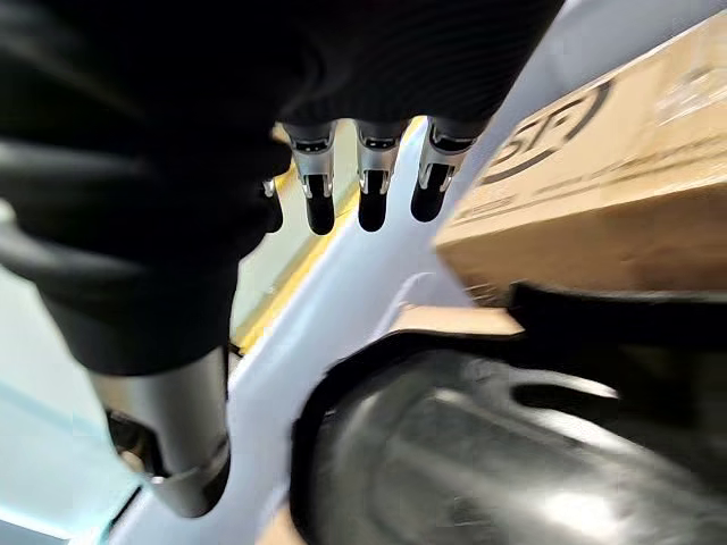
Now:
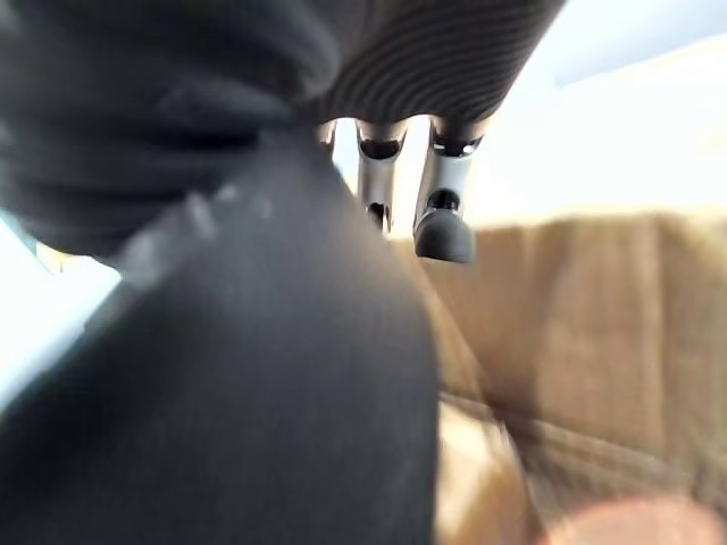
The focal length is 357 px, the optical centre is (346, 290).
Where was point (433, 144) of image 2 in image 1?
on the gripper
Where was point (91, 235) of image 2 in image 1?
on the gripper
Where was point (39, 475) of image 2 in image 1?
on the gripper
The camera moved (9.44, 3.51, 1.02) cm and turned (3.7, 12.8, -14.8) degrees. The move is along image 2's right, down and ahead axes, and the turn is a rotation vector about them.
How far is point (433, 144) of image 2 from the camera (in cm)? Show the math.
Match in image 1: it moves with the camera, so can't triangulate
Estimated depth ≈ 11.0 cm
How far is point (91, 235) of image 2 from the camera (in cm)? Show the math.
Match in image 1: it moves with the camera, so can't triangulate
Estimated depth ≈ 5.8 cm
